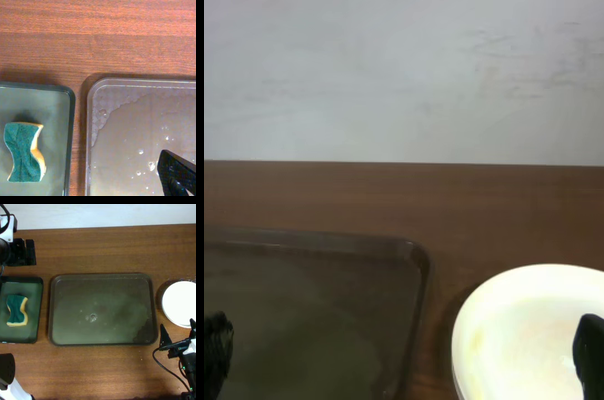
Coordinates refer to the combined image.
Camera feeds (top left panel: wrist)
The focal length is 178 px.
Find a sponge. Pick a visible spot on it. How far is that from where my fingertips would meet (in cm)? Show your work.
Where the fingertips would meet: pixel (70, 160), depth ≈ 9.5 cm
Sponge: pixel (24, 151), depth ≈ 34.1 cm
Forward = object depth - fingertip depth = 34.1 - 9.5 = 24.6 cm
Right of the fingertips ≈ -9.1 cm
Down from the fingertips ≈ 6.9 cm
Distance = √(forward² + right² + down²) = √(24.6² + (-9.1)² + 6.9²) = 27.1 cm
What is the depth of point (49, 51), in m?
0.389
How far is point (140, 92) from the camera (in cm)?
39.1
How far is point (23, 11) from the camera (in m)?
0.391
